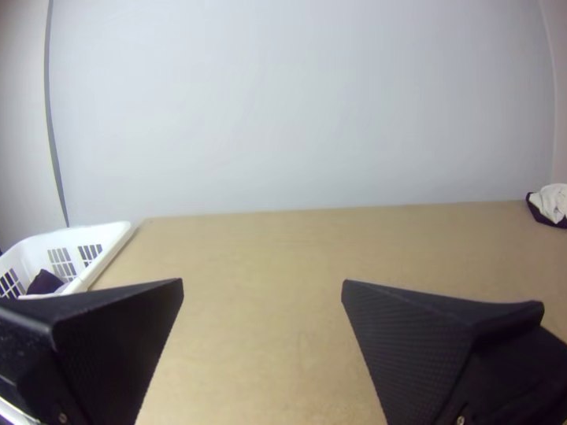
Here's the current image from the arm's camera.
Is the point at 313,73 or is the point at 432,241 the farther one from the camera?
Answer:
the point at 313,73
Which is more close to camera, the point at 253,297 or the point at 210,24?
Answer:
the point at 253,297
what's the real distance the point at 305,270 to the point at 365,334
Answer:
27.4 cm
